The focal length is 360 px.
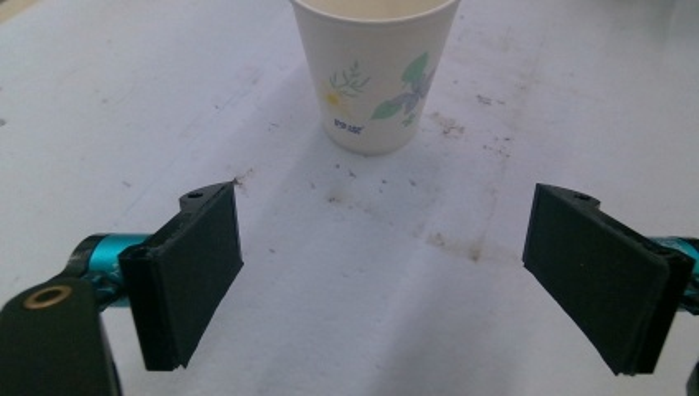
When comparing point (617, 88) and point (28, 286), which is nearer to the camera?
point (28, 286)

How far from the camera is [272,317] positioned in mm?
144

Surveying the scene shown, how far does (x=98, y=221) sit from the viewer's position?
170mm

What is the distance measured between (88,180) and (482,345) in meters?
0.204

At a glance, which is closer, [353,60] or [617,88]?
[353,60]

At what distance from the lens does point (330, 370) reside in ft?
0.438

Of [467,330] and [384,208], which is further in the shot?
[384,208]

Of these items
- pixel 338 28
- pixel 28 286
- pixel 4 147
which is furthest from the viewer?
pixel 4 147

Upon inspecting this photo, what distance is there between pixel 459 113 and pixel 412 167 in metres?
0.049

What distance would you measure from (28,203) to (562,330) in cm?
25.2

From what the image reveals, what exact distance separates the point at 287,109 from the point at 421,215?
10.0cm

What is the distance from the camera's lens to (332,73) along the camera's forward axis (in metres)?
0.144

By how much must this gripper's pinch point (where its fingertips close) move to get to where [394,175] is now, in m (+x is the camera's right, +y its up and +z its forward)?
(0.013, 0.019, 0.068)

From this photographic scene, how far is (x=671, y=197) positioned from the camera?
0.171m

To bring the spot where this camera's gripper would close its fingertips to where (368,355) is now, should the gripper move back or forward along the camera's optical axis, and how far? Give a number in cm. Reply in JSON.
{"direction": "forward", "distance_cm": 2.3}

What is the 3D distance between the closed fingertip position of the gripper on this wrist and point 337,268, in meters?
0.050

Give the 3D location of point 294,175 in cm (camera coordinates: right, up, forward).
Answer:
(-2.8, 1.1, 18.3)

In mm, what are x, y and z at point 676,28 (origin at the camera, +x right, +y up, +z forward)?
(223, 116, 244)

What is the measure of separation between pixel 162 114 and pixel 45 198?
2.84 inches

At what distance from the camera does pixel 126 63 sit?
0.236m

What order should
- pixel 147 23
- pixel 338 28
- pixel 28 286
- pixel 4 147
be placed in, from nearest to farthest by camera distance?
pixel 338 28, pixel 28 286, pixel 4 147, pixel 147 23

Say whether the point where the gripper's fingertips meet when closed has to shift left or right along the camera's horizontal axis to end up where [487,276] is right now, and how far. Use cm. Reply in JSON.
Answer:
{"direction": "right", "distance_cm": 4.9}

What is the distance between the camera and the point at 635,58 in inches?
8.98

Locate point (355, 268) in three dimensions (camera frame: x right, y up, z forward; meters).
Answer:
(0.002, -0.030, 0.155)

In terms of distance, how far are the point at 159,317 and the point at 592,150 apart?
20.9 centimetres

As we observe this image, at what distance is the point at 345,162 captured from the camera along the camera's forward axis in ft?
0.614

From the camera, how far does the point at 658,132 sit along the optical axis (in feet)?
0.635
